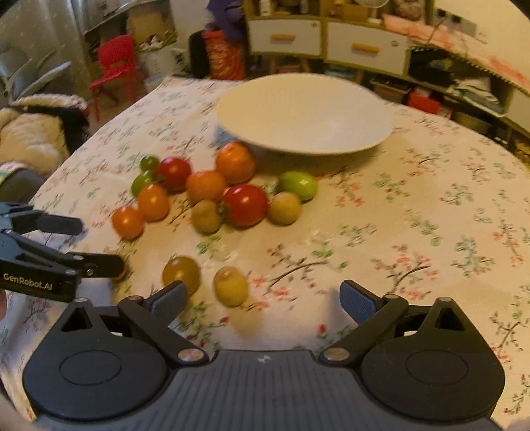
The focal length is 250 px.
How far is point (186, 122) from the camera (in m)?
0.340
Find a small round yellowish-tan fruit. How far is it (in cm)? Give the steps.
Location: (286, 205)
Endpoints: (283, 225), (287, 191)
Size in pixels = sqrt((287 - 283)^2 + (225 - 191)^2) = 34 px
Actual size ≈ 2.8 cm
Depth = focal length * actual size / size in pixels = 250 * 2.8 / 34 = 20.6 cm
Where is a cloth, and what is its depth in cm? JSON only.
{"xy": [424, 216], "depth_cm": 19.6}
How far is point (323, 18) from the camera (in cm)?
77.6
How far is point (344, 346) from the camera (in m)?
0.060
